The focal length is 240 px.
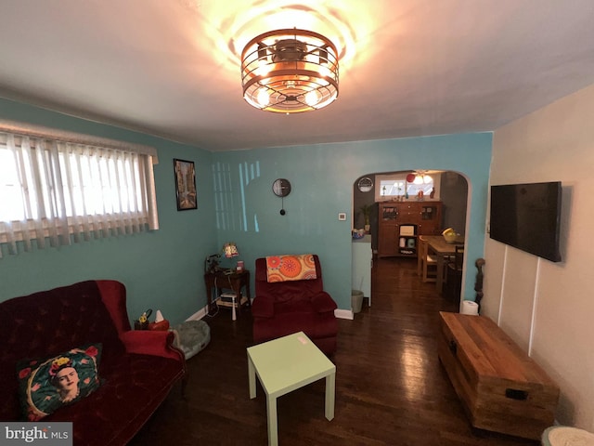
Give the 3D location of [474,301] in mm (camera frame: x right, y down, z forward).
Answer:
(2086, 920, 2805)

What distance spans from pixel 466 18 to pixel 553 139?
1.51m

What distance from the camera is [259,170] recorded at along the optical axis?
3.39 m

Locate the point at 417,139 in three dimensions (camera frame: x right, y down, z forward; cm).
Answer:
(141, -97, 280)

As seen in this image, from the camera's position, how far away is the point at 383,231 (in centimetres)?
607

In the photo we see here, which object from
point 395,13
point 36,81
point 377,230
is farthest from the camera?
point 377,230

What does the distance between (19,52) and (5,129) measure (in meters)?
0.74

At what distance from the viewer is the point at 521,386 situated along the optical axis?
151cm

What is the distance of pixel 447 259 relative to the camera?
403cm

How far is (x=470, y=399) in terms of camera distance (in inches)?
66.3

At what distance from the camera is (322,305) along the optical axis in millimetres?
2516

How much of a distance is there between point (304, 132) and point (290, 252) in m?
1.67

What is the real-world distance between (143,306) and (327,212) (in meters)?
2.36

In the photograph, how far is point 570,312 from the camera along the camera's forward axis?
5.12 feet

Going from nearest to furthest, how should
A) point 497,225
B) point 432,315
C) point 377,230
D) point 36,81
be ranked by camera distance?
point 36,81 < point 497,225 < point 432,315 < point 377,230

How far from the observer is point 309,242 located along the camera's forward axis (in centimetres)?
335

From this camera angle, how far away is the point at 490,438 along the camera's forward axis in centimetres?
163

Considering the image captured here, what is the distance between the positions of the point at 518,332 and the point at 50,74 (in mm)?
3725

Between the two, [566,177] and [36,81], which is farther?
[566,177]

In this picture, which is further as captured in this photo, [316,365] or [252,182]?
[252,182]

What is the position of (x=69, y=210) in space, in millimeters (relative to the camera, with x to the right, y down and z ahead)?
(-1786, -98, 1873)

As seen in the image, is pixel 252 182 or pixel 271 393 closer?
pixel 271 393

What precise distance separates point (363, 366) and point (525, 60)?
2.53 meters
